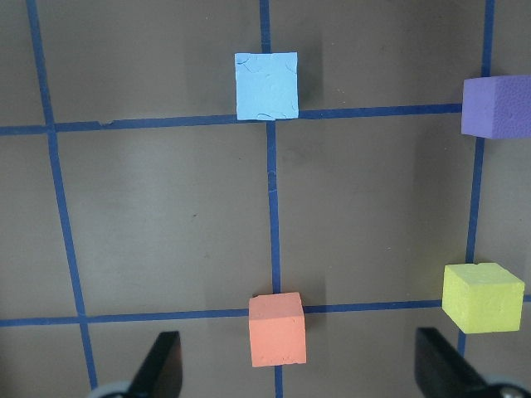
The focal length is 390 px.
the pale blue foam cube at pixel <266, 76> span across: 2.2 inches.
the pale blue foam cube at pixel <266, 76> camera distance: 14.2 inches.
